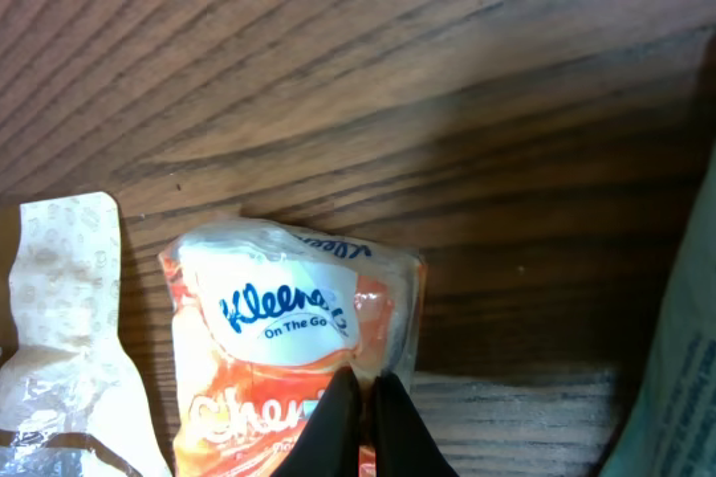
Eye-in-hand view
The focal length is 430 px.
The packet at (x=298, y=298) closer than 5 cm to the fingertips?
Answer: Yep
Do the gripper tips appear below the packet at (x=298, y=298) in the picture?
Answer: Yep
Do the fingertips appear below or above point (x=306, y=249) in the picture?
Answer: Below
